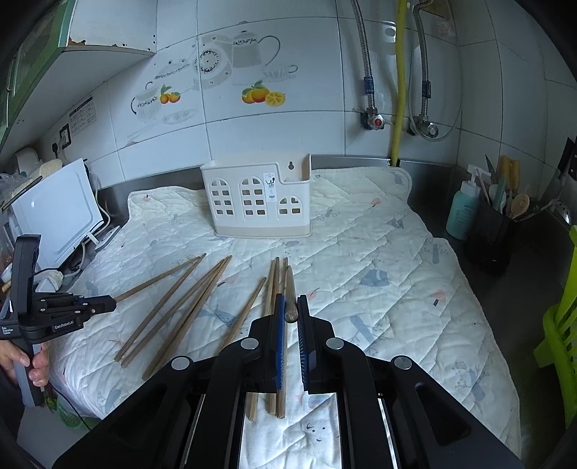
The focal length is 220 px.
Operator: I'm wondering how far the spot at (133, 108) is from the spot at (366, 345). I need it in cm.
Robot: 74.0
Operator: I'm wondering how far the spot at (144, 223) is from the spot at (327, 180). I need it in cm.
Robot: 49.5
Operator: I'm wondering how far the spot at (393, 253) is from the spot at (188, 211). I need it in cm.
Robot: 49.5
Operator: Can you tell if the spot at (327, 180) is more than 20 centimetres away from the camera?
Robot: yes
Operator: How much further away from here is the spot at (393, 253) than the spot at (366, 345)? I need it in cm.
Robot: 12.5
